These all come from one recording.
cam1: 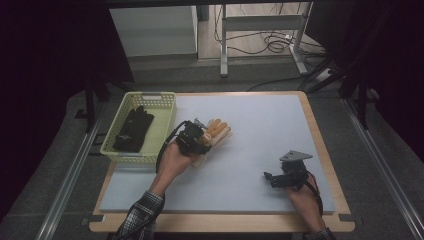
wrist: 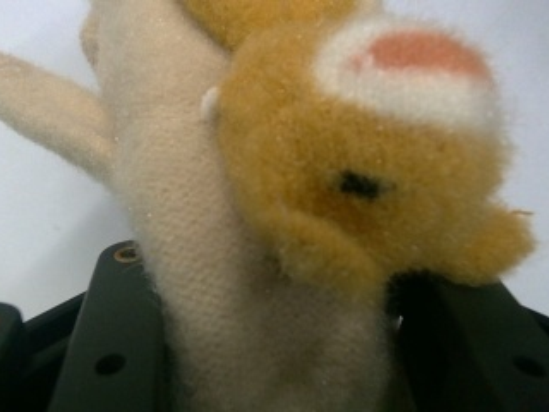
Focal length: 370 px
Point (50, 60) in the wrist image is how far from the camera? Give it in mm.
180 mm.
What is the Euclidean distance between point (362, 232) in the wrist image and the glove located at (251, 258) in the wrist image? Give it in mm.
20 mm.
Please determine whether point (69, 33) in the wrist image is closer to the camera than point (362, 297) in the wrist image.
No.
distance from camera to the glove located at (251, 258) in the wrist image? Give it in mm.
66 mm.
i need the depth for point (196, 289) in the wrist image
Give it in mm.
64 mm.
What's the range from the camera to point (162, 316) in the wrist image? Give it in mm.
64 mm.
